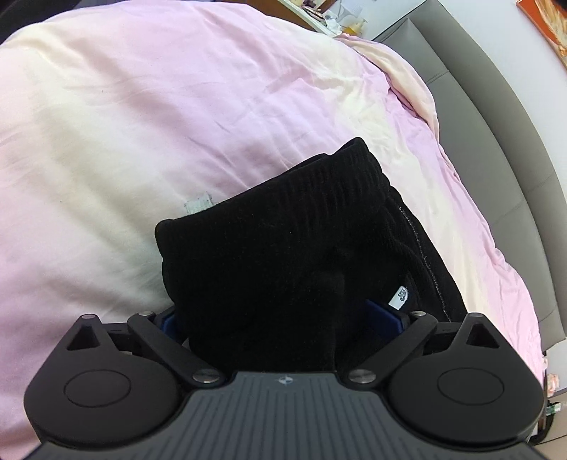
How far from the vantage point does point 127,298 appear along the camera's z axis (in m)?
0.11

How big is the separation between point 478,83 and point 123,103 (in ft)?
4.00

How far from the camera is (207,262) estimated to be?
0.10 meters

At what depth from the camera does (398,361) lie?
0.212ft

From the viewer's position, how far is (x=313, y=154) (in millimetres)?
254

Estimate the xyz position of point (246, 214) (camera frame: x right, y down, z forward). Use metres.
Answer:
(-0.015, -0.008, 0.106)

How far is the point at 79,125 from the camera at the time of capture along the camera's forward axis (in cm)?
11.3

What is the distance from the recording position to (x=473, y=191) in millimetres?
849

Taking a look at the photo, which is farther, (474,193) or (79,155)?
(474,193)

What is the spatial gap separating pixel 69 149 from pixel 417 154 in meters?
0.58

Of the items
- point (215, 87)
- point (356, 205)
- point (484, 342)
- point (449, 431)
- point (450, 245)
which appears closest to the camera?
point (449, 431)

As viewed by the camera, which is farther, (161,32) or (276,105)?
(276,105)

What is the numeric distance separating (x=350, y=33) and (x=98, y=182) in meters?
1.36

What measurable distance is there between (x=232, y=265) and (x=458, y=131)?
1099mm

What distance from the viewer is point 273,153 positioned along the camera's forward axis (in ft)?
0.72

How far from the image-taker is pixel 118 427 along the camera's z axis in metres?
0.04

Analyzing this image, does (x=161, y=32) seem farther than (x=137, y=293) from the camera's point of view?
Yes

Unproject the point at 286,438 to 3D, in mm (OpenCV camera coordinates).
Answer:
(1, 40, 41)

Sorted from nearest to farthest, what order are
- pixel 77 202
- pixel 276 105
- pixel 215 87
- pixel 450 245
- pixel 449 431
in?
pixel 449 431 < pixel 77 202 < pixel 215 87 < pixel 276 105 < pixel 450 245

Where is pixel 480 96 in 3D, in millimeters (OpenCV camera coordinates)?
(808, -575, 745)

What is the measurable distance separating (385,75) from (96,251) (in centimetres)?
77.2

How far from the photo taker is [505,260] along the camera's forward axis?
32.68 inches
